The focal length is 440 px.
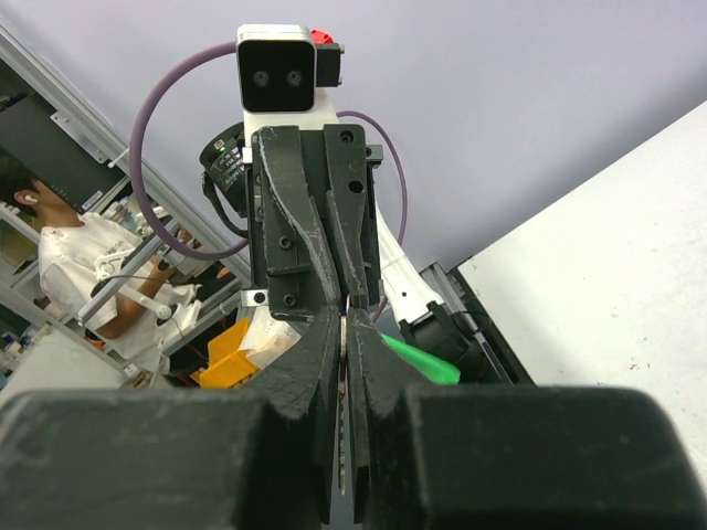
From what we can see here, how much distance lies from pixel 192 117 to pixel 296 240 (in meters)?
0.594

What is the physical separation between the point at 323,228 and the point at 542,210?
778 mm

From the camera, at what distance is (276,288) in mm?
219

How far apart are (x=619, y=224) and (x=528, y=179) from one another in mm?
203

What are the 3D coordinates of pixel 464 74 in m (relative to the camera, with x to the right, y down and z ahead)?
(0.189, -0.316, 0.723)

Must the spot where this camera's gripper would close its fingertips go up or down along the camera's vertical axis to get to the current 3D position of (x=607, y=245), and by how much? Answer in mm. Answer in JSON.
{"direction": "up", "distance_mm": 46}

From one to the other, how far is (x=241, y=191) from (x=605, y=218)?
0.629 metres

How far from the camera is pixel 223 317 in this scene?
1.417 m

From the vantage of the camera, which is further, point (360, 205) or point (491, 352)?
point (491, 352)

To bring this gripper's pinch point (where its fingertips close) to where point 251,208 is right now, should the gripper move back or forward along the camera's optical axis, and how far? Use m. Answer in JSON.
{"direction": "forward", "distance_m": 0.088}

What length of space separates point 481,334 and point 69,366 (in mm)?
2657

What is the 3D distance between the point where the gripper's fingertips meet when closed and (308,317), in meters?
0.061

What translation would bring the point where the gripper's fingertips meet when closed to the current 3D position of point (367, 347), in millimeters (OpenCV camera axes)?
(7, 1, -45)

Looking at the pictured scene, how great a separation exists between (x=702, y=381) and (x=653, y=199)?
0.319m

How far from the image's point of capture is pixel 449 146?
78.5 cm

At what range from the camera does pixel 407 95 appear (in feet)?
2.405

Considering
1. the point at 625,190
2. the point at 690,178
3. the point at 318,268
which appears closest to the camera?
the point at 318,268

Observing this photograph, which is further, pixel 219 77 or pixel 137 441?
pixel 219 77

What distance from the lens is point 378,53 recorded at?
696mm

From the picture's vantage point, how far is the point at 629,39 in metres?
0.719

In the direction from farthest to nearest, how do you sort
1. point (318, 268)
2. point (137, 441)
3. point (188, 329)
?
point (188, 329)
point (318, 268)
point (137, 441)

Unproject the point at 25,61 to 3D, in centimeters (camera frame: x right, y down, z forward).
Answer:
(-47.8, -29.7, 63.2)

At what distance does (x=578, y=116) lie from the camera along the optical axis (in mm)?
778

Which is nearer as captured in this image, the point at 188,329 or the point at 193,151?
the point at 193,151

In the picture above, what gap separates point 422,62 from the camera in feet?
2.324

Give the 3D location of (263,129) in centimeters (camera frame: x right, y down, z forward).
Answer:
(-4.5, -6.8, 22.1)

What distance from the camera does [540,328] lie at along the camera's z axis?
0.634 metres
